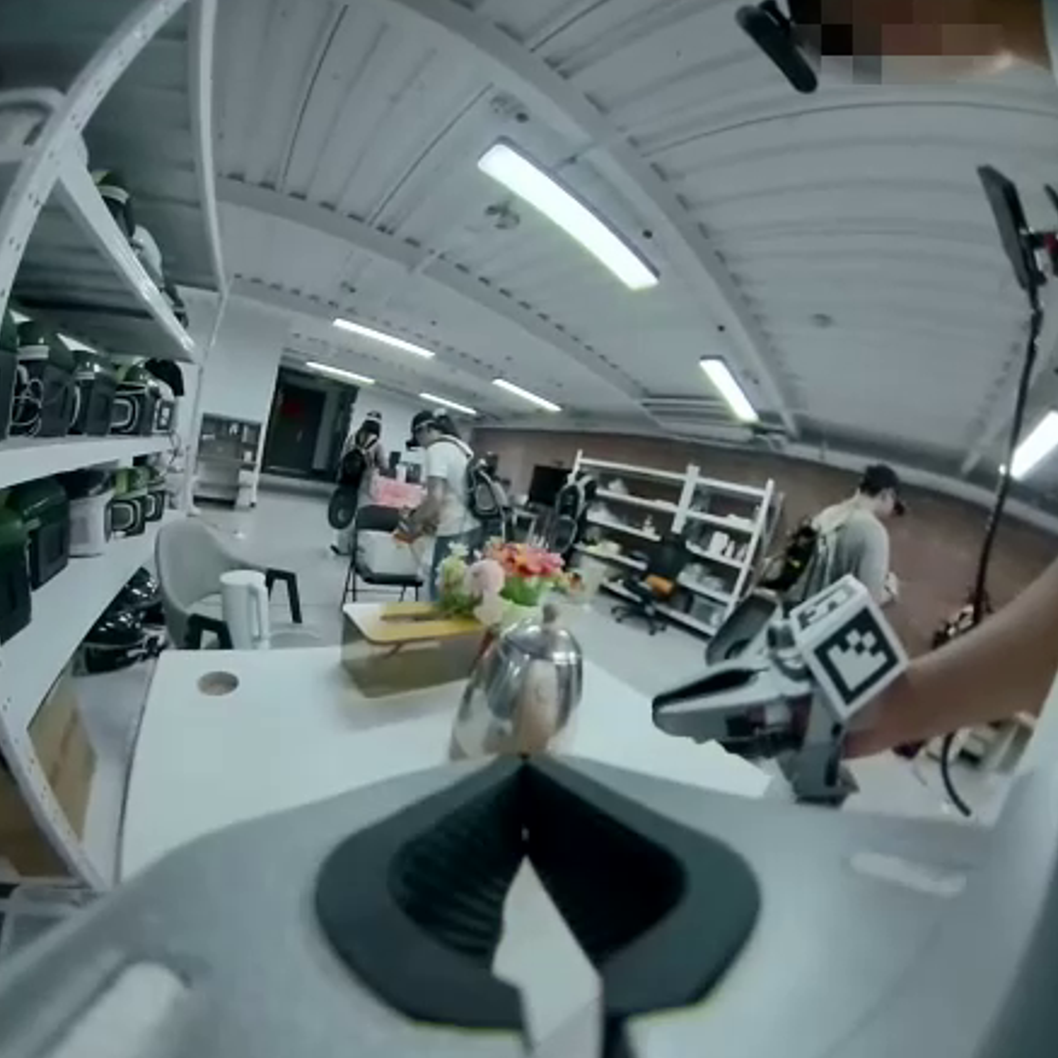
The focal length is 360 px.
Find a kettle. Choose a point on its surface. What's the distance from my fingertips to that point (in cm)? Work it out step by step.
Where the fingertips would meet: at (535, 744), depth ≈ 11.0 cm
Kettle: at (515, 682), depth ≈ 38.1 cm
Forward = object depth − fingertip depth = 38.1 − 11.0 = 27.1 cm
Right of the fingertips ≈ -0.2 cm
Down from the fingertips ≈ 5.9 cm
Distance = √(forward² + right² + down²) = √(27.1² + (-0.2)² + 5.9²) = 27.7 cm
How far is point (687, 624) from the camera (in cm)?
441.1
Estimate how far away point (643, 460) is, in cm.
497.6
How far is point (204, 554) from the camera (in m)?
0.992
